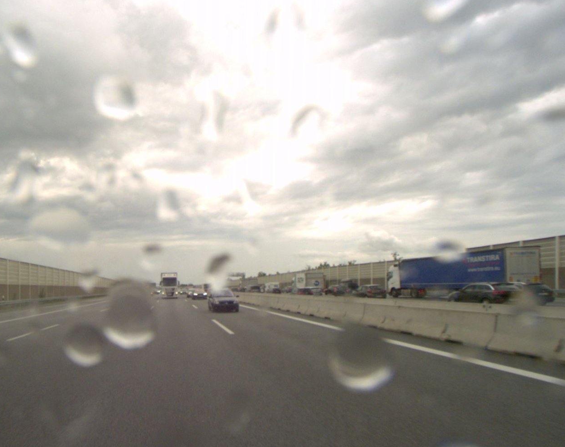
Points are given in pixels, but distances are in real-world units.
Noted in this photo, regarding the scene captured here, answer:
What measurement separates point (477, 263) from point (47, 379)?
3681 centimetres

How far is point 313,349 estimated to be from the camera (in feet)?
34.8

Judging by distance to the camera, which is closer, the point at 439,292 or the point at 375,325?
the point at 375,325

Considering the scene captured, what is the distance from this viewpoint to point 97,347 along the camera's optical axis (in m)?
10.4

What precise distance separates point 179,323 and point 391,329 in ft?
29.8

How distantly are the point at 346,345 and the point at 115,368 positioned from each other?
6.20 metres

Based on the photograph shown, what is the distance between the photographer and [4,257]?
40.9m

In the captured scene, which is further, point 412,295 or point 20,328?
point 412,295

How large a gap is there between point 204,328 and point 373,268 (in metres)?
74.1

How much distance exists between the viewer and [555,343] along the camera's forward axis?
28.6 ft

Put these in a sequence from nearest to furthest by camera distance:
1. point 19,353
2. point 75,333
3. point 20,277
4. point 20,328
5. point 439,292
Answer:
point 19,353 < point 75,333 < point 20,328 < point 439,292 < point 20,277

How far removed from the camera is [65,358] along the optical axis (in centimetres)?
862

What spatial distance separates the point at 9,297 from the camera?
4128cm

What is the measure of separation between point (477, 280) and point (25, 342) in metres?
35.1

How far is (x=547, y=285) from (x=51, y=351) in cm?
2808

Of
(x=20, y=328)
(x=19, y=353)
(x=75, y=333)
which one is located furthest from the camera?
(x=20, y=328)

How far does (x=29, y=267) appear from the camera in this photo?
48.7m

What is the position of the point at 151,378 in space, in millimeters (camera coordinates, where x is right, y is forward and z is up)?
(-2370, 6870, -2791)

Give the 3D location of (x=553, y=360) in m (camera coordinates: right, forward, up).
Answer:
(4.57, 8.55, -2.50)

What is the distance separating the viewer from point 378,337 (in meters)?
13.1

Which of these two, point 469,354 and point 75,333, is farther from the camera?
point 75,333

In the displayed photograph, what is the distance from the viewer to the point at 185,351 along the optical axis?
9.98 metres

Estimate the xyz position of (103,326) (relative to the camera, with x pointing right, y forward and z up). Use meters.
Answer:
(-7.89, 16.48, -4.42)
